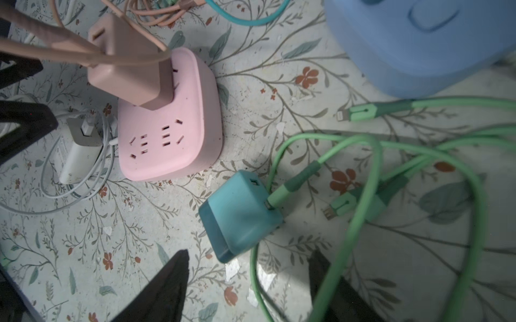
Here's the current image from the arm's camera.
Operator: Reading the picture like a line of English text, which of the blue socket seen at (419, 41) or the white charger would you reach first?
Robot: The white charger
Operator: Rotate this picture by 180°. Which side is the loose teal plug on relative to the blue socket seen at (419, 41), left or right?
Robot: Right
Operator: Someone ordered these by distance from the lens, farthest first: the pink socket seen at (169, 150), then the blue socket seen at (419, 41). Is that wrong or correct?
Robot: Correct
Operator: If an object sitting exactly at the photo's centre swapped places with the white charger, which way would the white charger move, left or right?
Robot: Right
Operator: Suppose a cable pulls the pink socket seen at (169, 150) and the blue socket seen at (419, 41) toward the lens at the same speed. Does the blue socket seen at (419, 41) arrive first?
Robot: Yes
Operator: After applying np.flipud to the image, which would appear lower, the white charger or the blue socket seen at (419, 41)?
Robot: The blue socket
